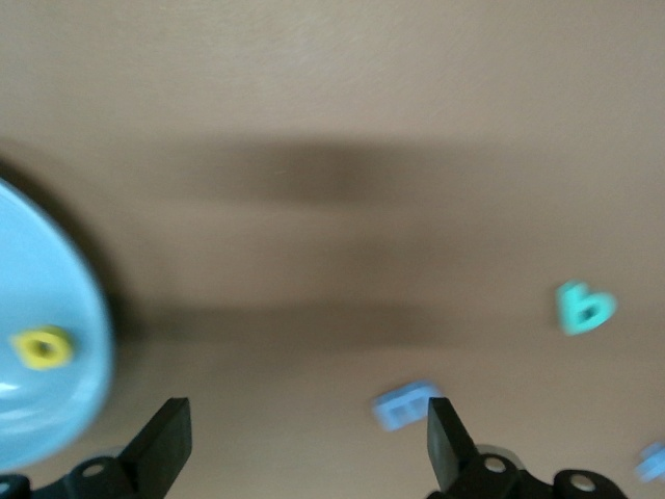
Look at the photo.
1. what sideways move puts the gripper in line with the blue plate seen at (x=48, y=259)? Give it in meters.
left by 0.141 m
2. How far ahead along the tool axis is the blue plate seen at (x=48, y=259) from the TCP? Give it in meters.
approximately 0.050 m
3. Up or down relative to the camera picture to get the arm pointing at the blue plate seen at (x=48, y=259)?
up
